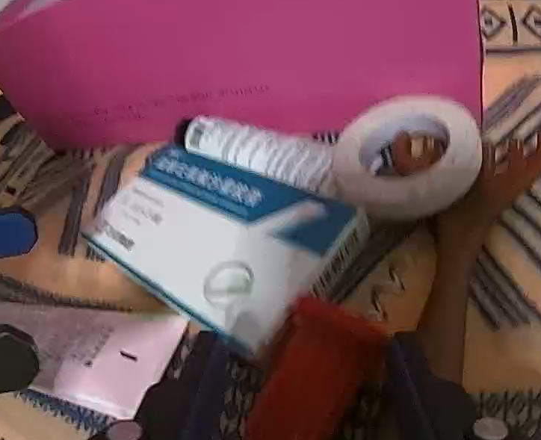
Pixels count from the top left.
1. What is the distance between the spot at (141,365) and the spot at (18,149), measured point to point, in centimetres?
Around 26.8 cm.
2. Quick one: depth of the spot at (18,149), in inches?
Its depth is about 13.3 in.
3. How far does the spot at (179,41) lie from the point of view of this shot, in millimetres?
About 197 mm.
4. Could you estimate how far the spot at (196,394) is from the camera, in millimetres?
Its depth is about 92 mm.
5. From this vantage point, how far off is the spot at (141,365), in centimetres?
15.8 cm or so.
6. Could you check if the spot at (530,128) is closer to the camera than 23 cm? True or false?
True
